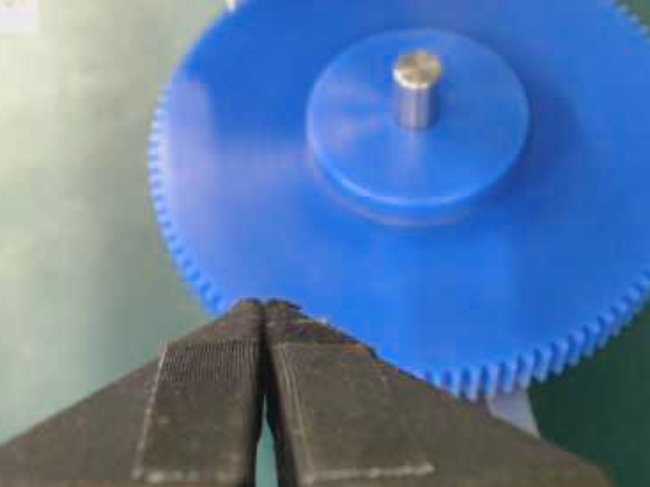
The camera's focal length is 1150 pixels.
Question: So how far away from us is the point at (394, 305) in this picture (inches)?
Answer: 11.6

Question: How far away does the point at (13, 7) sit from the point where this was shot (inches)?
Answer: 16.4

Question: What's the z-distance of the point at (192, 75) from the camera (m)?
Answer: 0.331

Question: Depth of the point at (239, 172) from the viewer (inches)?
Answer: 12.4

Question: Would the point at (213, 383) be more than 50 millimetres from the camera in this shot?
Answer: yep

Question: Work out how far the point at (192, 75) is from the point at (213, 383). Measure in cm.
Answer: 22.3

